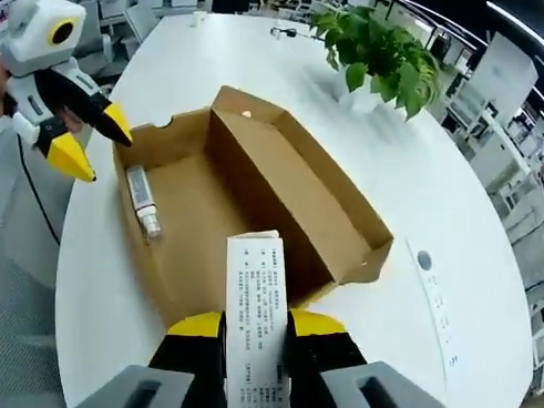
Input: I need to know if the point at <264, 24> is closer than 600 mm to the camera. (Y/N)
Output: N
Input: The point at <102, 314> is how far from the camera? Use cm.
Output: 21 cm
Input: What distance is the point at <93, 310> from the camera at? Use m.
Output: 0.20 m
